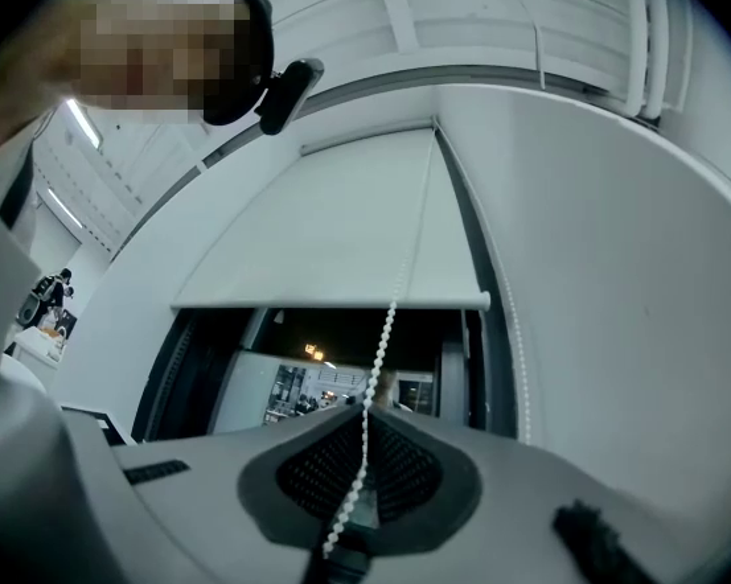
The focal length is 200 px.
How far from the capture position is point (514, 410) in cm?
15.7

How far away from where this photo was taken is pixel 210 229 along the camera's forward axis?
577 millimetres

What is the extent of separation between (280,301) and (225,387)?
51.1cm

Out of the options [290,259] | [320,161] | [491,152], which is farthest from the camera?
[320,161]

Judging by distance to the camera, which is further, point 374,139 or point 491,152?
point 374,139

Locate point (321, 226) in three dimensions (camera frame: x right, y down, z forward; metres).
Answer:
(-0.095, -0.143, 0.423)

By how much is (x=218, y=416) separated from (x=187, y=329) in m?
0.306

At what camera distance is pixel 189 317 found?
48.5cm

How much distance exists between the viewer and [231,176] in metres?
0.639

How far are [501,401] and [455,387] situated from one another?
0.199 ft

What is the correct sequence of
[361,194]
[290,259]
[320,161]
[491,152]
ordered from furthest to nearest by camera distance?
1. [320,161]
2. [361,194]
3. [290,259]
4. [491,152]

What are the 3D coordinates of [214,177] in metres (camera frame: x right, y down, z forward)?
(-0.537, -0.417, 0.570)

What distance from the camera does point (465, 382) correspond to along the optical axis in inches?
8.66

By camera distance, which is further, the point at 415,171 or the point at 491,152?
the point at 415,171

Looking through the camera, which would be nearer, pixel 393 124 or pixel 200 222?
pixel 200 222

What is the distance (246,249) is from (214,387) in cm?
45.6

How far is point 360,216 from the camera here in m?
0.407

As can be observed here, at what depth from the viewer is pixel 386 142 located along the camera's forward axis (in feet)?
2.544

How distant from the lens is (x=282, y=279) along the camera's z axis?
34.2cm

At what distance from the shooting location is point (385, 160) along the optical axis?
60.6 cm

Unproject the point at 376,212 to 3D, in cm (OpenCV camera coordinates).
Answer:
(2.2, -16.6, 40.1)

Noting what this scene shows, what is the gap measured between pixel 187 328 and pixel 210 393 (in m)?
0.218

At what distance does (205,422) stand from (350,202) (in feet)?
2.544
